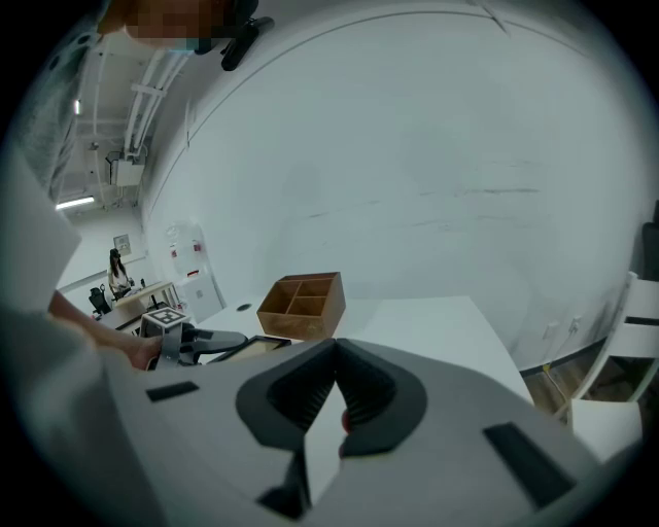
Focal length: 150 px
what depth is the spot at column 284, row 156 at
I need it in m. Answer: 0.641m.
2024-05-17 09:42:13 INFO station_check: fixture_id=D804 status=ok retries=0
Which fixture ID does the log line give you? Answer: The fixture ID is D804.
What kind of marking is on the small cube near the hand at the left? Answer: A black-and-white square pattern
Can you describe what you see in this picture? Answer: My black gripper jaws are in front of a white table holding a brown divided box, with a white wall behind it, a hand at the left holding a gripper-like device and a person in the background.
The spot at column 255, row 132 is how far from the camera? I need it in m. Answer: 0.659m.
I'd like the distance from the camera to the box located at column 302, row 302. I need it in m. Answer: 0.373m.
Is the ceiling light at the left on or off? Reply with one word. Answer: On
